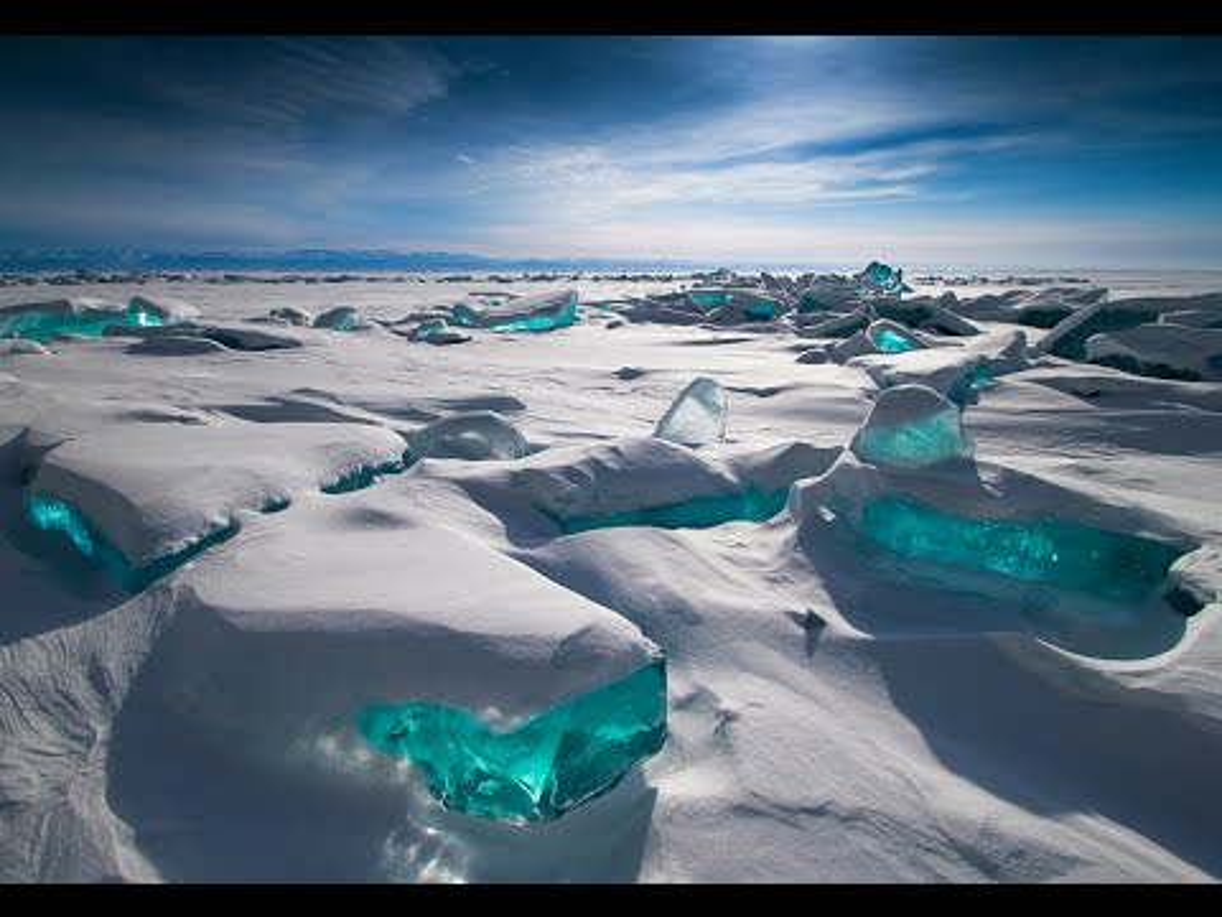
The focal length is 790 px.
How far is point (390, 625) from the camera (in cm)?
160.3
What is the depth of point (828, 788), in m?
1.53
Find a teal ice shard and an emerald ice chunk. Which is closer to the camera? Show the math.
Teal ice shard: at (413, 661), depth ≈ 153.6 cm
Emerald ice chunk: at (1022, 548), depth ≈ 233.1 cm
Comparison: 153.6 < 233.1
Closer to the camera: teal ice shard
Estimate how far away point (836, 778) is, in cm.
156.0
